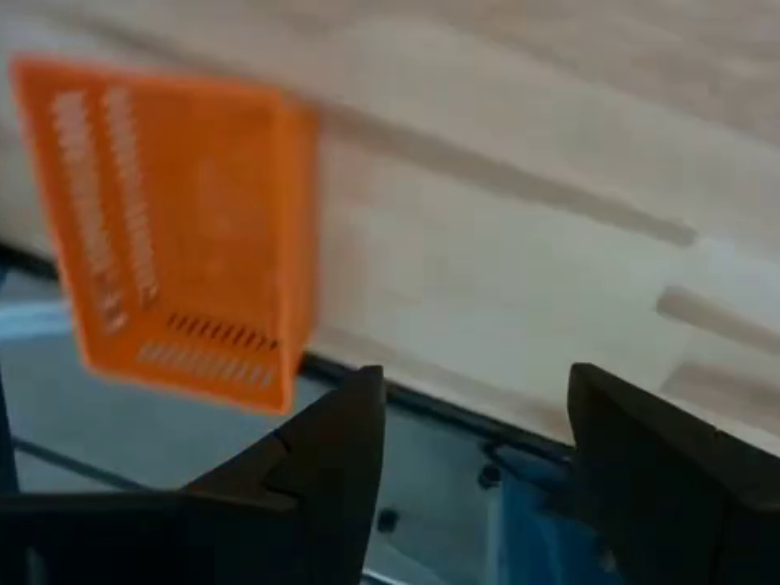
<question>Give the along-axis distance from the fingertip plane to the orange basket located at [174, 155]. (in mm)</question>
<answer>177 mm.</answer>
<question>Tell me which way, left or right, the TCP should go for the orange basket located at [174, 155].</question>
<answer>Left.</answer>
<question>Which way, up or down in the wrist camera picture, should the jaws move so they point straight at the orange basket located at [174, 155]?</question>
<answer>Up.</answer>
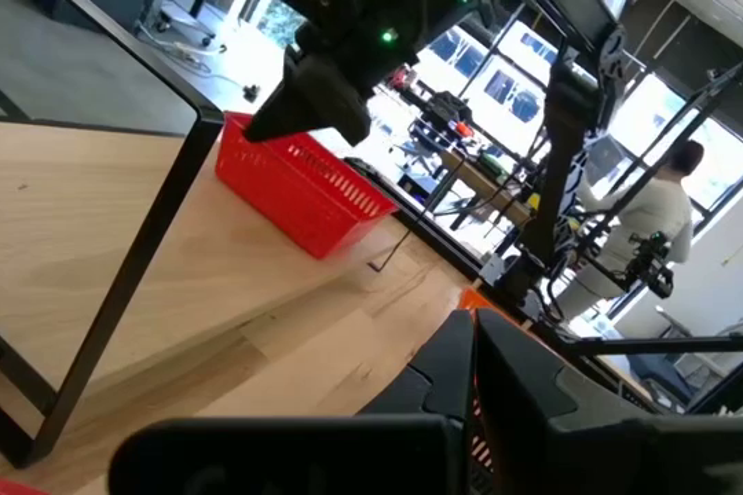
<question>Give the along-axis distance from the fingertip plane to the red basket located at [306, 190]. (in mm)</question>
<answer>296 mm.</answer>
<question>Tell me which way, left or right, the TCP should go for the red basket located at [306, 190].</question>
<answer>Left.</answer>
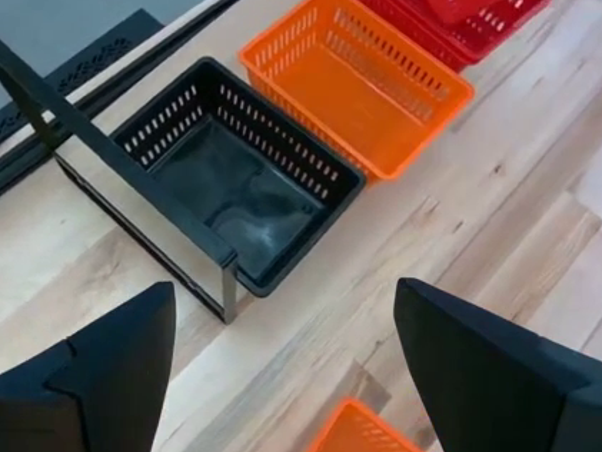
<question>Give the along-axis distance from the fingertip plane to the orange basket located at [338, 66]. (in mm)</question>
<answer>359 mm.</answer>
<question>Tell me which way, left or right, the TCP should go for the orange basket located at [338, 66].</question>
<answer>Right.</answer>
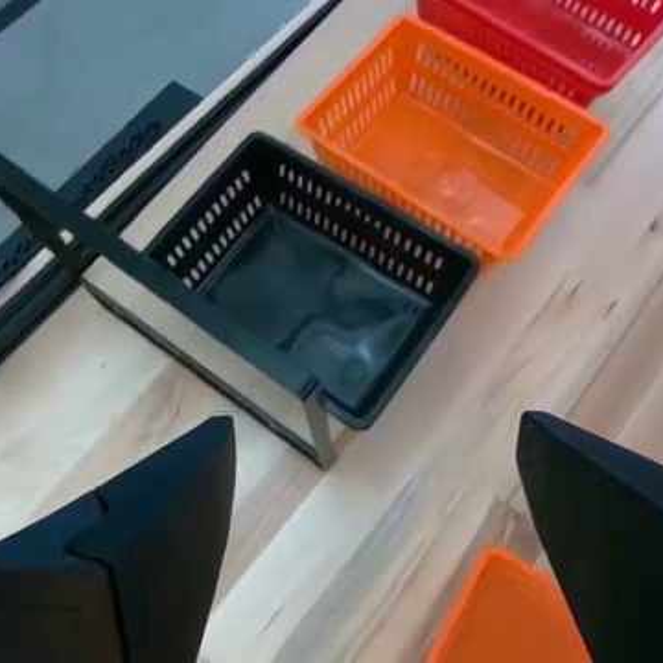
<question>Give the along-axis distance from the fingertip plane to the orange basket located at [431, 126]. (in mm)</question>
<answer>355 mm.</answer>
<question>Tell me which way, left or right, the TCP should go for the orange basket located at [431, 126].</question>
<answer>Right.</answer>
